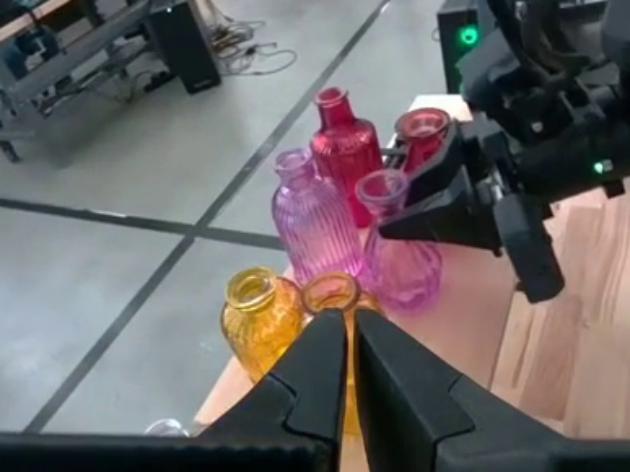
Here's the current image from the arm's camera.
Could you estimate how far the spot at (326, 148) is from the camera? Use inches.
Its depth is about 18.1 inches.
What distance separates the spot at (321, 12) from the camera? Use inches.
Maybe 156.8 inches.
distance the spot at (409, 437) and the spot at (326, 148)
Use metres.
Straight line: 0.404 metres.
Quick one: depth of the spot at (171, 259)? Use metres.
Approximately 2.234 metres.
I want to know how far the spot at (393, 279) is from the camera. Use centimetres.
The camera is 39.6 centimetres from the spot at (393, 279).
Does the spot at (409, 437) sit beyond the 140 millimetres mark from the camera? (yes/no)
no
